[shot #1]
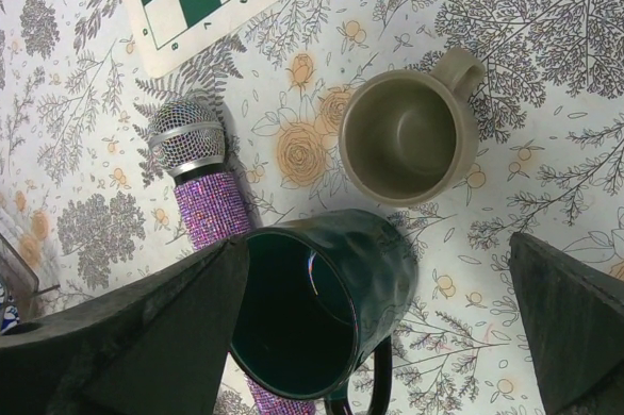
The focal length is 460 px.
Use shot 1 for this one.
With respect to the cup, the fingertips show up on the left side of the frame.
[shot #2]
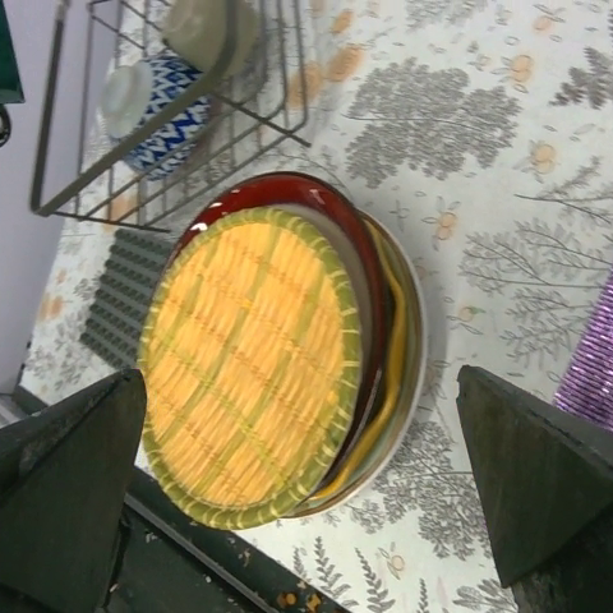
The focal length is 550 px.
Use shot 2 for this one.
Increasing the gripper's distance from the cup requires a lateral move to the right.
